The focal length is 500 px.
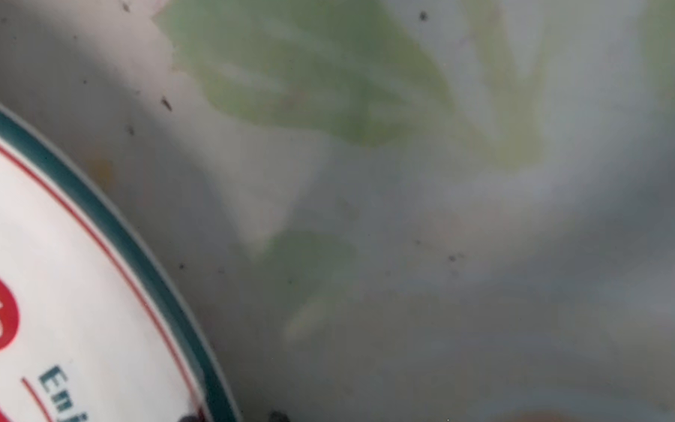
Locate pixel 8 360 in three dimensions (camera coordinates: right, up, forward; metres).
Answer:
(-0.071, -0.031, 0.101)

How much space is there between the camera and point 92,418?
0.335 ft

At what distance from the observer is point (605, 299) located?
0.286 ft

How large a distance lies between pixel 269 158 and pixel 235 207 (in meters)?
0.012

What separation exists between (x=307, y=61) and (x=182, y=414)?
0.211 feet

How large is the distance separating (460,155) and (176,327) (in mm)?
53

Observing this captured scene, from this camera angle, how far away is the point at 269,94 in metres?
0.090

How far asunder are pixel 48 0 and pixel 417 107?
0.080 meters

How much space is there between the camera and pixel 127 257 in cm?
8.2

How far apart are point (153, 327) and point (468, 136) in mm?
61

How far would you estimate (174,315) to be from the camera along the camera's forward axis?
0.085 meters

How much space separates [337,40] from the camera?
3.38 inches

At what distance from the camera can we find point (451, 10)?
81mm

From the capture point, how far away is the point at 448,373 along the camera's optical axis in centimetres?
9.5

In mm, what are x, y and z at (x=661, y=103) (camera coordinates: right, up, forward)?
(42, 14, 79)

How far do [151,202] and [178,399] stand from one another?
36 mm

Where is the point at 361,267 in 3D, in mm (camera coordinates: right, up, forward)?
(3, -9, 94)

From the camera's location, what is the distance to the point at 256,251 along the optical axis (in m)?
0.099
